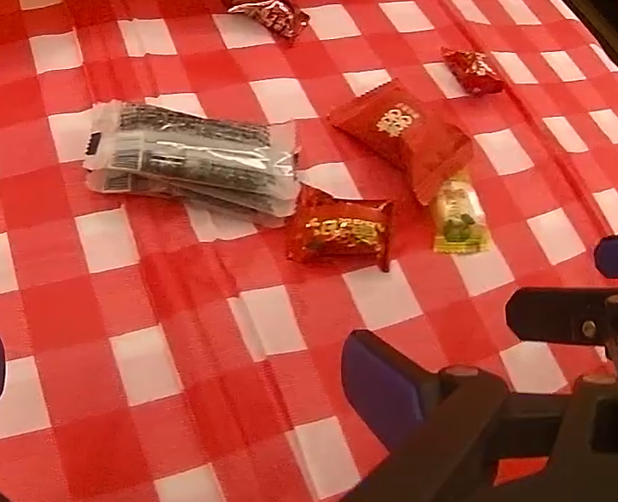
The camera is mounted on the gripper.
<question>Given the point at <236, 35> and the point at <36, 100>, return the one farther from the camera. Answer in a sentence.</question>
<answer>Comparing how far the point at <236, 35> and the point at <36, 100> are from the camera, the farther is the point at <236, 35>.</answer>
<question>i need the depth for the point at <488, 419>
Use cm. Answer in a sentence.</question>
<answer>The image puts the point at <488, 419> at a depth of 9.0 cm.</answer>
<question>If I'm looking through this camera, how far away is the point at <80, 259> (cm)? Answer in a sentence.</question>
<answer>The camera is separated from the point at <80, 259> by 23.8 cm.</answer>
<question>Calculate the distance from the point at <80, 259> to the point at <236, 35>. Use cm. Reply in plain English.</question>
<answer>Straight-line distance, the point at <80, 259> to the point at <236, 35>: 16.0 cm.</answer>
<question>Which is at a greater distance from the camera, the point at <616, 426> or the point at <501, 164>? Answer in a sentence.</question>
<answer>As for the point at <616, 426> and the point at <501, 164>, the farther away is the point at <501, 164>.</answer>
<question>From this vantage point, how far off is the point at <114, 441> (cm)? Answer in a sentence.</question>
<answer>Seen from the camera, the point at <114, 441> lies at a depth of 20.7 cm.</answer>
